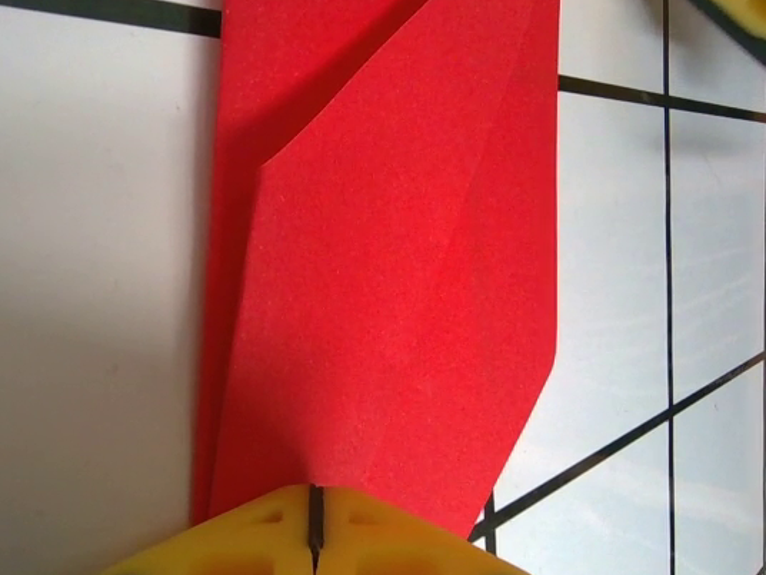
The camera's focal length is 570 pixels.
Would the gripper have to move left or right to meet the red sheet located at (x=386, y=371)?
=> Right.
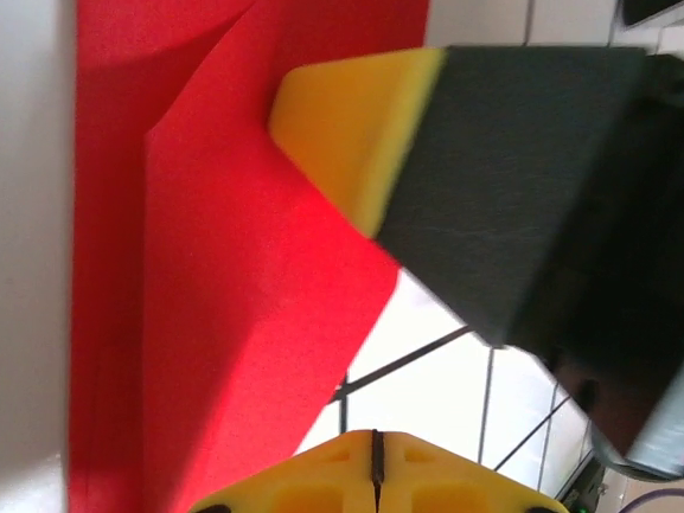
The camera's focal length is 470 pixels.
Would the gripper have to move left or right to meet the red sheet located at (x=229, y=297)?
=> Left.
